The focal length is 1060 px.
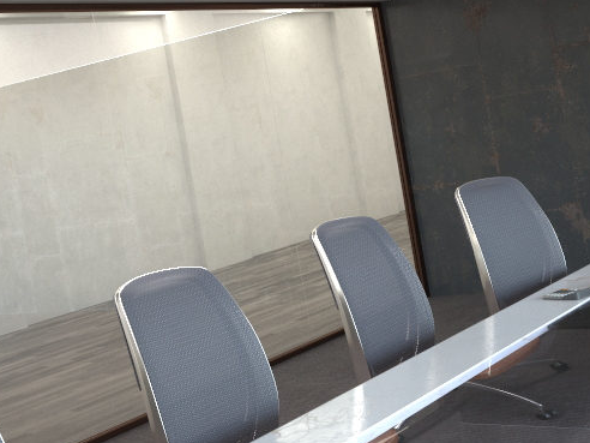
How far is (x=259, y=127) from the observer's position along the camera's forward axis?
7.26 meters

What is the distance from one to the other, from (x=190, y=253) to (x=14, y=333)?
140 centimetres

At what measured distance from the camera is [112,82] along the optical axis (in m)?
6.21

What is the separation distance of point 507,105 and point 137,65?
310 centimetres

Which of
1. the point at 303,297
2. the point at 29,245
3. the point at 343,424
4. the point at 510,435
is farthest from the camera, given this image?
the point at 303,297

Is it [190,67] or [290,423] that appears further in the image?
[190,67]

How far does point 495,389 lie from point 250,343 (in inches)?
29.6

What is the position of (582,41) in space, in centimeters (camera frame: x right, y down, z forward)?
(208, -130, 766)

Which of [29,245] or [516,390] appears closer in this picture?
[516,390]

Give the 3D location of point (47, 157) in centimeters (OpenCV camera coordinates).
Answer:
(-136, -35, 579)

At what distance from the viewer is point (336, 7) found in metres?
8.13

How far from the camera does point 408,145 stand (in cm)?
868

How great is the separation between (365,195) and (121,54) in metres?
2.62

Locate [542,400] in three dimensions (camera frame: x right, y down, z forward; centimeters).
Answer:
(61, 44, 270)

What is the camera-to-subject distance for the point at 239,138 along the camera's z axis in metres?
7.09

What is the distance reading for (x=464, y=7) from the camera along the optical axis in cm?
816

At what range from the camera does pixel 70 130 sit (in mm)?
5927

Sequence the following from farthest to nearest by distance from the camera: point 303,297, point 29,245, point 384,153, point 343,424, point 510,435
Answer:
point 384,153 > point 303,297 > point 29,245 > point 343,424 > point 510,435

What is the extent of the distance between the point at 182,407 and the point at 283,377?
152 inches

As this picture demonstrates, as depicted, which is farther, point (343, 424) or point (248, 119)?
point (248, 119)

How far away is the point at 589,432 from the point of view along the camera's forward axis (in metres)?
2.40

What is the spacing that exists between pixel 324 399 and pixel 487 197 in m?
1.97

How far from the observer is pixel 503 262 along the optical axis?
4.48m
